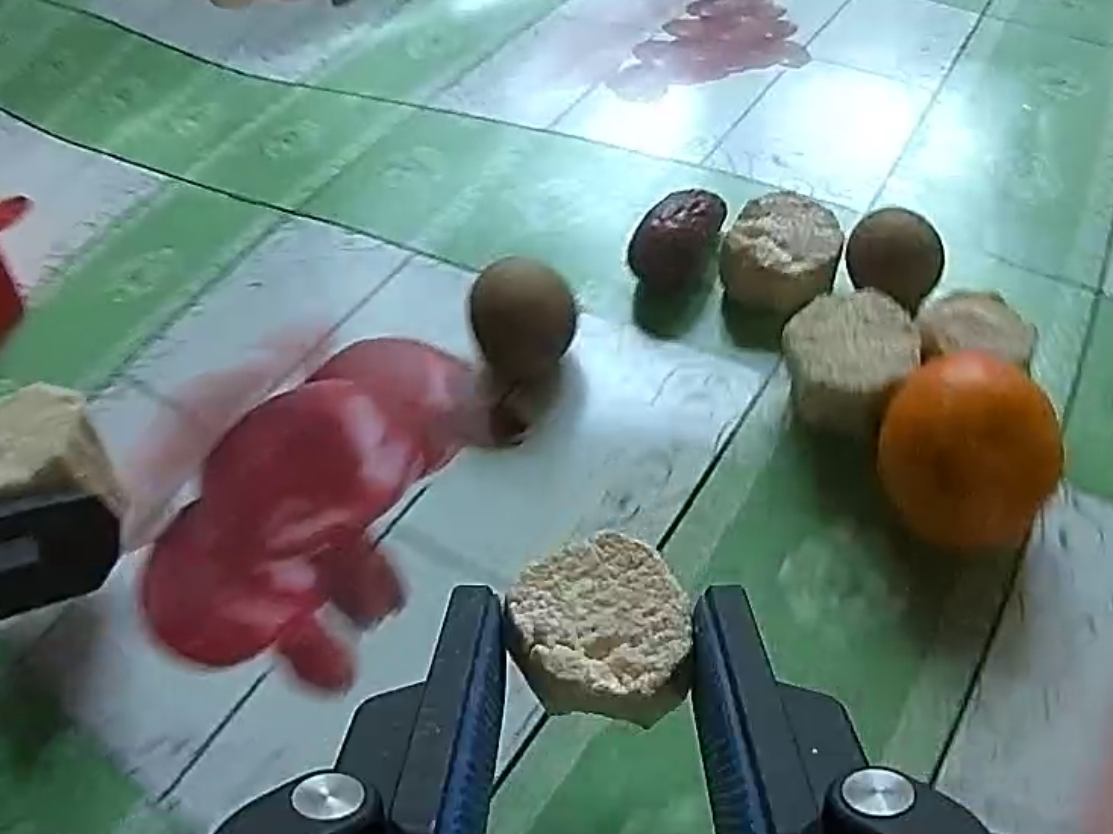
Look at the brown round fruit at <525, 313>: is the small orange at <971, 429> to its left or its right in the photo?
Right.

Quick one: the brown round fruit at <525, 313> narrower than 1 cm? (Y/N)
N.

